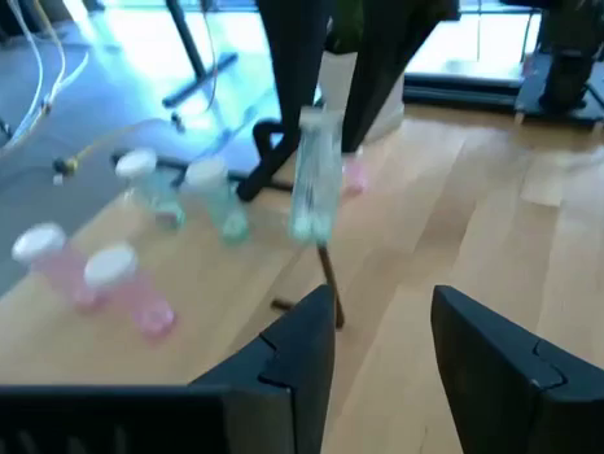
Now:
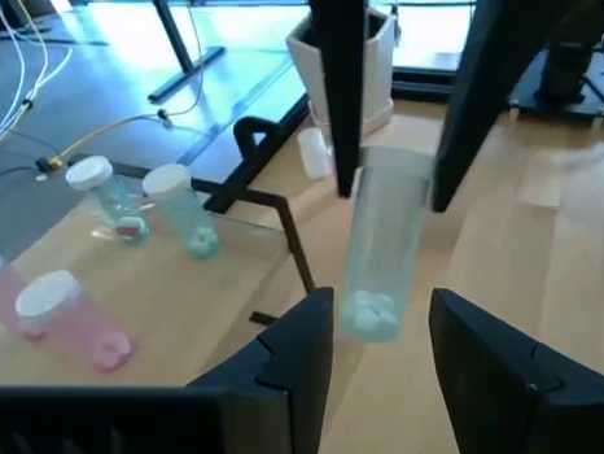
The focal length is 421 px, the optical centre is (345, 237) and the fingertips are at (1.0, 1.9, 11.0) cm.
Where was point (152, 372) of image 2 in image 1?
[190, 342]
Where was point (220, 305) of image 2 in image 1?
[249, 286]
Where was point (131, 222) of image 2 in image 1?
[169, 210]
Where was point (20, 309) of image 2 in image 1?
[90, 275]
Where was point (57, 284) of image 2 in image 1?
[118, 257]
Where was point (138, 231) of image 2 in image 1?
[175, 218]
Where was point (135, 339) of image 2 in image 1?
[177, 311]
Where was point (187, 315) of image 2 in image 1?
[221, 292]
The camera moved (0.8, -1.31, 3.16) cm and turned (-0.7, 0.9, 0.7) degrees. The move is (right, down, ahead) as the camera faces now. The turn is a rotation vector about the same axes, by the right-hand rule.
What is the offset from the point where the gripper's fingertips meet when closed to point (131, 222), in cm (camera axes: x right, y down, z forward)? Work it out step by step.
Match in image 1: (169, 210)
Lens distortion: small
Corrected for the turn = (169, 210) rotated by (0.7, -0.9, -0.7) degrees = (161, 207)
Disparity in x = 161 − 131 = 30 px
Pixels from centre = 161 − 345 = -184 px
Depth = (focal length × move right − pixels from centre × move ahead) ÷ disparity = (421 × 0.8 − (-184) × 3.16) ÷ 30 = (336.8 − (-581.44)) ÷ 30 = 918.24 ÷ 30 = 30.6 cm
Right of the camera = (x − centre x) × depth ÷ focal length = (131 − 345) × 30.6 ÷ 421 = -15.6 cm
Down from the camera = (y − centre y) × depth ÷ focal length = (222 − 237) × 30.6 ÷ 421 = -1.1 cm
From the fingertips = (right, down, depth) − fingertips = (-15.6, -1.1, 30.6) − (1.0, 1.9, 11.0) = (-16.6, -3.0, 19.6) cm
Would the fingertips close on that exact spot? no
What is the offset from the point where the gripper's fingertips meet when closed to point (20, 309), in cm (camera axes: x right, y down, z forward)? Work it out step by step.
Match in image 1: (90, 275)
Lens distortion: small
Corrected for the turn = (90, 275) rotated by (0.7, -0.9, -0.7) degrees = (82, 273)
Disparity in x = 82 − 20 = 62 px
Pixels from centre = 82 − 345 = -263 px
Depth = (focal length × move right − pixels from centre × move ahead) ÷ disparity = (421 × 0.8 − (-263) × 3.16) ÷ 62 = (336.8 − (-831.08)) ÷ 62 = 1167.88 ÷ 62 = 18.8 cm
Right of the camera ≈ -14.7 cm
Down from the camera ≈ 3.3 cm
From the fingertips = (right, down, depth) − fingertips = (-14.7, 3.3, 18.8) − (1.0, 1.9, 11.0) = (-15.7, 1.4, 7.8) cm
Would the fingertips close on that exact spot? no
